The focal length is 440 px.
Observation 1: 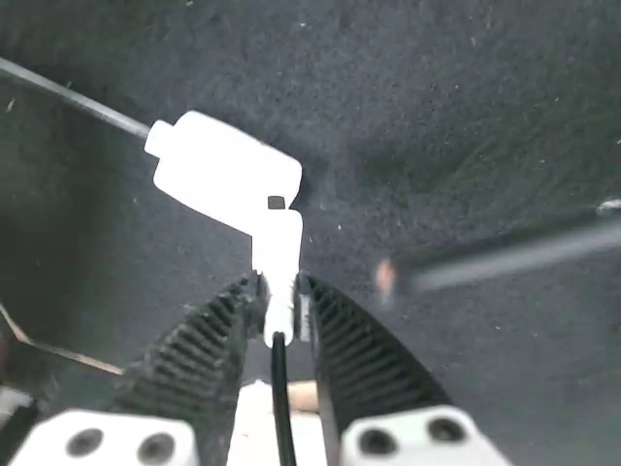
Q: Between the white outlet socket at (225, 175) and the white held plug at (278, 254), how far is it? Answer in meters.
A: ~0.041m.
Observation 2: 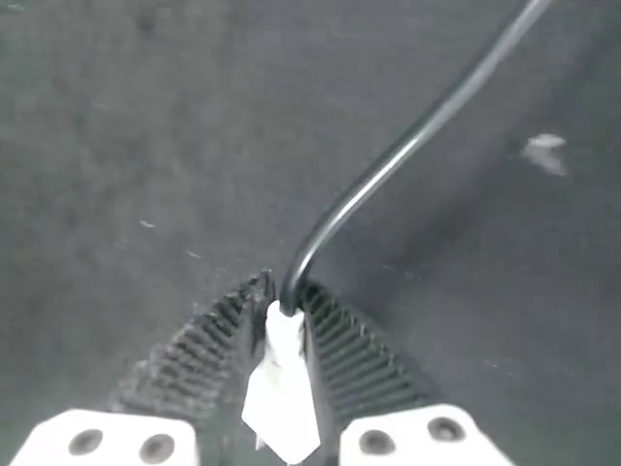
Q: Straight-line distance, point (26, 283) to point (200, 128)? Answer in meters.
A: ~0.081m.
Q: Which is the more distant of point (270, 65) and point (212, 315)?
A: Point (270, 65).
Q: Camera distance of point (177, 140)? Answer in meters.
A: ~0.138m.
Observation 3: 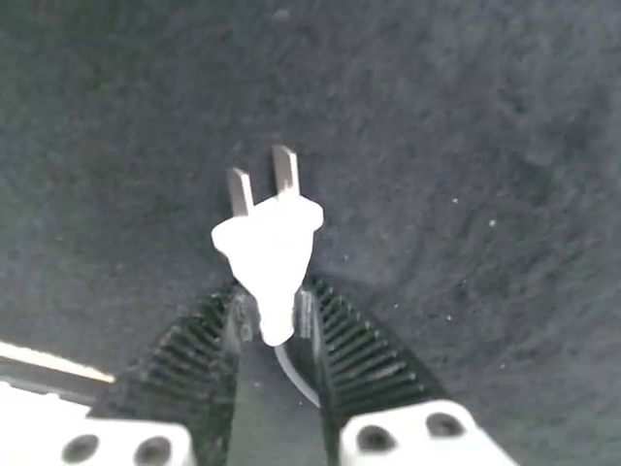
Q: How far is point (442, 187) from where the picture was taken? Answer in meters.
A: ~0.103m.
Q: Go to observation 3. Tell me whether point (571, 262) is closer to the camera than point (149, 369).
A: No.
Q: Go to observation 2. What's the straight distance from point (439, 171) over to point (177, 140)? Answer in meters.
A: ~0.083m.
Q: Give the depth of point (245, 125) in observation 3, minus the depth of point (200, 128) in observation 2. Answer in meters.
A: -0.039m.
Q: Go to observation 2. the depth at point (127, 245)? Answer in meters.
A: ~0.147m.
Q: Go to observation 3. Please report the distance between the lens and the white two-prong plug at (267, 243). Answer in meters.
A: ~0.104m.
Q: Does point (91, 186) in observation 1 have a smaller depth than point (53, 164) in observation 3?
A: No.
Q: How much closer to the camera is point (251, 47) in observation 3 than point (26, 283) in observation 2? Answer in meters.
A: 0.061m.
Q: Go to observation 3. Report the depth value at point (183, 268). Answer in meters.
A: ~0.116m.
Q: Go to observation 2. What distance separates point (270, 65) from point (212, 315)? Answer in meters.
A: ~0.075m.
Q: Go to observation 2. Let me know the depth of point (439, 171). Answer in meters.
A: ~0.138m.
